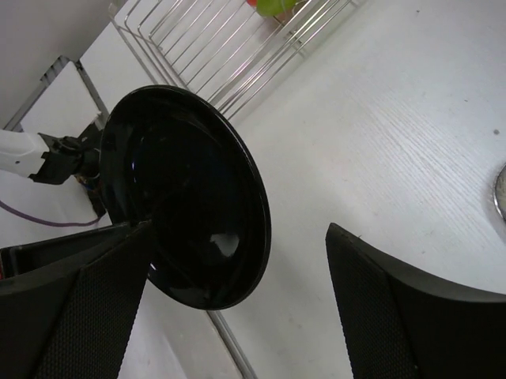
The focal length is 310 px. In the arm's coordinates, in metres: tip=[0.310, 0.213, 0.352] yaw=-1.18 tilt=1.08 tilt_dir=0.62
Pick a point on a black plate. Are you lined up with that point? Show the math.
Black plate: pixel (178, 169)
Going straight down, the gripper lands at: (260, 230)
Error right in the image ~ -0.062 m
Error up in the image ~ 0.042 m
Image right, in the arm's axes = (cos(yaw), sin(yaw)) = (cos(-1.18), sin(-1.18)) = (0.381, -0.925)
Image up, in the arm's axes = (-sin(yaw), cos(yaw)) = (0.925, 0.381)
Move = error right * image right + error up * image up = -0.062 * (0.381, -0.925) + 0.042 * (0.925, 0.381) = (0.015, 0.073) m
Goal = tip + move = (0.310, 0.213) + (0.015, 0.073) = (0.325, 0.286) m
Distance to move = sqrt(0.015**2 + 0.073**2) = 0.075 m
Lined up (within 0.02 m)? 0.075 >= 0.02, so no
